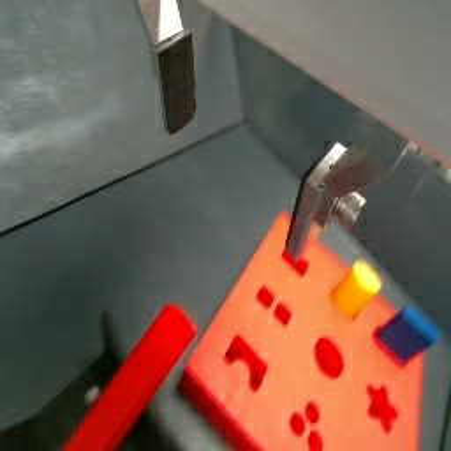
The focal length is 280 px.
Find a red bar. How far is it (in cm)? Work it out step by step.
Location: (131, 390)
Endpoints: (117, 375), (151, 399)
Apparent span = sqrt((151 - 117)**2 + (399 - 375)**2) = 42 px
Real span ~ 2.9 cm
Distance from the camera = focal length * real span / apparent span = 280 * 2.9 / 42 = 19.3 cm
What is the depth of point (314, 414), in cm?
28.0
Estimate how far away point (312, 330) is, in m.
0.32
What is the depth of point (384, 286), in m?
0.47
